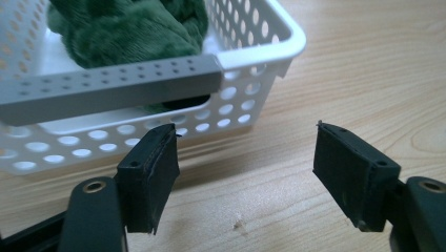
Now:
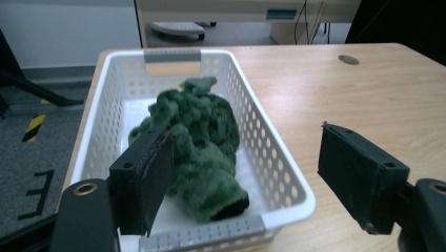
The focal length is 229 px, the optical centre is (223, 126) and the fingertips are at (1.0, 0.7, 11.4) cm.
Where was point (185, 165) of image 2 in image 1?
[109, 17]
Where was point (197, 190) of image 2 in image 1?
[128, 51]
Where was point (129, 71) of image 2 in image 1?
out of view
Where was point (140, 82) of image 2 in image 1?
out of view
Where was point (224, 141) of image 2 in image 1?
[185, 18]
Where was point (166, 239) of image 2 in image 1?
[63, 81]
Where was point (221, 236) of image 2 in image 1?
[147, 79]
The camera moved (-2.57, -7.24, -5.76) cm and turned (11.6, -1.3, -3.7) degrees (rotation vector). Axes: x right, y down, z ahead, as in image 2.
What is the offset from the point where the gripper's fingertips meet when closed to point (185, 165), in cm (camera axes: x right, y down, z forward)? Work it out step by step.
In image 1: (109, 17)
Lens distortion: small
With the camera's turn undone = (109, 17) rotated by (-11.6, 1.3, 3.7) degrees = (129, 64)
Disparity in y = 64 - 165 = -101 px
Pixels from centre = 64 - 126 = -62 px
Depth = (focal length · move down - pixels from centre · move ahead) / disparity = (229 · (-7.24) - (-62) · (-5.76)) / (-101) = (-1657.96 - 357.12) / (-101) = -2015.08 / (-101) = 20.0 cm
Right of the camera = (x - centre x) · depth / focal length = (185 - 223) · 20.0 / 229 = -3.3 cm
Down from the camera = (y - centre y) · depth / focal length = (165 - 126) · 20.0 / 229 = 3.4 cm
Offset = (right, down, depth) - fingertips = (-3.3, 3.4, 20.0) - (1.0, 0.7, 11.4) = (-4.3, 2.7, 8.6) cm
Would the fingertips close on that exact spot? no
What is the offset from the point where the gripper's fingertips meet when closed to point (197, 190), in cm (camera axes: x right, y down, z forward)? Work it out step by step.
In image 1: (128, 51)
Lens distortion: small
With the camera's turn undone = (128, 51) rotated by (-11.6, 1.3, 3.7) degrees = (142, 95)
Disparity in y = 95 - 190 = -95 px
Pixels from centre = 95 - 126 = -31 px
Depth = (focal length · move down - pixels from centre · move ahead) / disparity = (229 · (-7.24) - (-31) · (-5.76)) / (-95) = (-1657.96 - 178.56) / (-95) = -1836.52 / (-95) = 19.3 cm
Right of the camera = (x - centre x) · depth / focal length = (197 - 223) · 19.3 / 229 = -2.2 cm
Down from the camera = (y - centre y) · depth / focal length = (190 - 126) · 19.3 / 229 = 5.4 cm
Offset = (right, down, depth) - fingertips = (-2.2, 5.4, 19.3) - (1.0, 0.7, 11.4) = (-3.2, 4.7, 7.9) cm
Would the fingertips close on that exact spot? no
